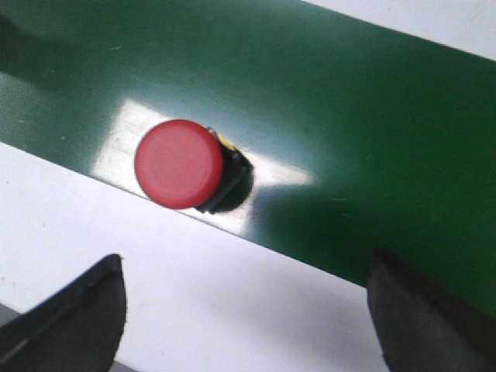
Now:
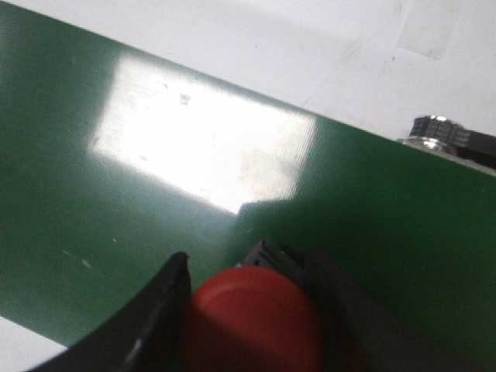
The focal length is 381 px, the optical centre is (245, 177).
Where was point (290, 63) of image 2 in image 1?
[422, 22]
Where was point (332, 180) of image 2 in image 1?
out of view
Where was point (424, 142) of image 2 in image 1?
out of view
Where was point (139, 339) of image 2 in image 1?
on the gripper
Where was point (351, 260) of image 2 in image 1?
out of view
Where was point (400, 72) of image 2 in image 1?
out of view
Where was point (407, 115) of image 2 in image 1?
out of view
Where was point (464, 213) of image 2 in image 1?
out of view
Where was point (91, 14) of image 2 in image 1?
out of view
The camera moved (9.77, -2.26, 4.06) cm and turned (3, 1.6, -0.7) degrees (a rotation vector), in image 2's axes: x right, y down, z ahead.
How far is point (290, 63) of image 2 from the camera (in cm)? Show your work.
Same point in image 1: (422, 22)
Lens distortion: small
Corrected for the turn = (422, 22) rotated by (-3, -1.6, 0.7) degrees = (408, 49)
Disparity in x = 408 − 290 = 118 px
Pixels from centre = 408 − 245 = 163 px
Depth = (focal length × move right − pixels from centre × move ahead) / disparity = (381 × 9.77 − 163 × 4.06) / 118 = (3722.37 − 661.78) / 118 = 3060.59 / 118 = 25.9 cm
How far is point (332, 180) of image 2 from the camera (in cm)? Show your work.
Same point in image 1: out of view, so can't triangulate
Depth by eye ≈ 18.1 cm
